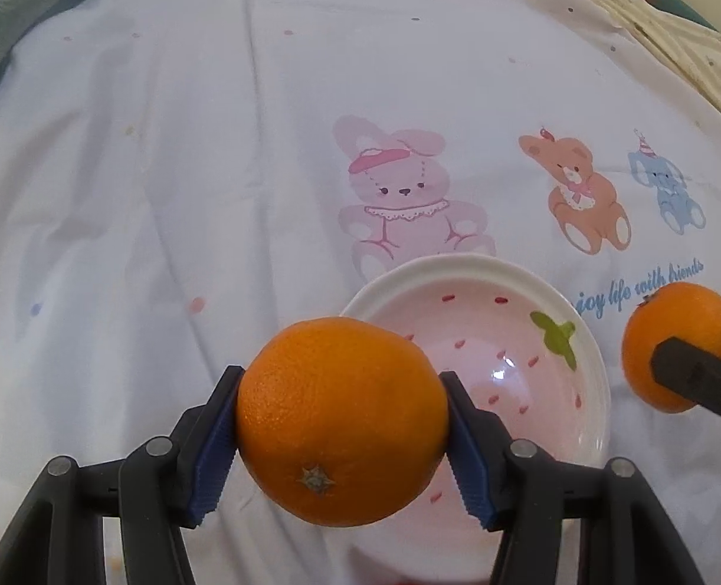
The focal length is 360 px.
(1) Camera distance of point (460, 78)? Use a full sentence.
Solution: Relative to the camera, point (460, 78) sits at a depth of 321 millimetres.
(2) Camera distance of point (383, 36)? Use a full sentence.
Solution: Relative to the camera, point (383, 36) sits at a depth of 337 millimetres.
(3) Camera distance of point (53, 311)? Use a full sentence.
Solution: Relative to the camera, point (53, 311) sits at a depth of 183 millimetres.
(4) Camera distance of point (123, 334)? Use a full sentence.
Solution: Relative to the camera, point (123, 334) sits at a depth of 187 millimetres.
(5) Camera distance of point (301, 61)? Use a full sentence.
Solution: Relative to the camera, point (301, 61) sits at a depth of 296 millimetres.
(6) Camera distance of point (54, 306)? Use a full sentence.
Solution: Relative to the camera, point (54, 306) sits at a depth of 184 millimetres.
